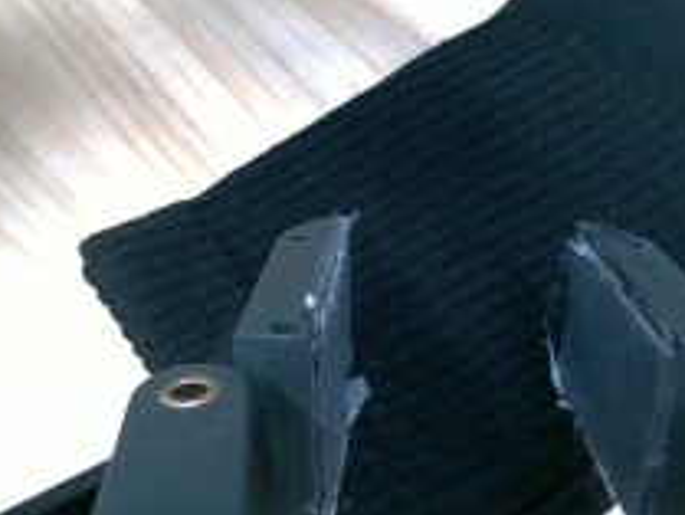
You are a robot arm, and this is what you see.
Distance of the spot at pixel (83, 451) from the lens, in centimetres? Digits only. 13.1
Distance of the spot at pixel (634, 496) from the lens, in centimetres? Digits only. 7.2
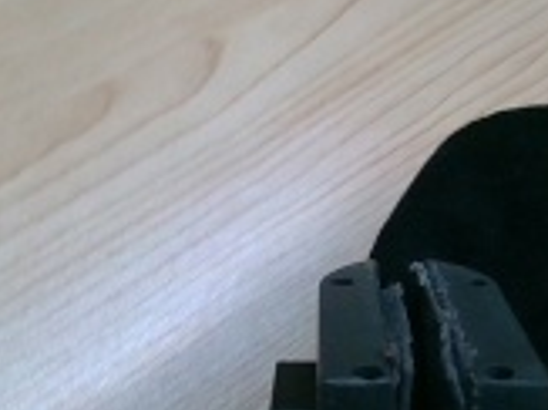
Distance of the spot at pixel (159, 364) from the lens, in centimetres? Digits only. 14.5
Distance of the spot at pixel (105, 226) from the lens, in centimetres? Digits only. 16.2
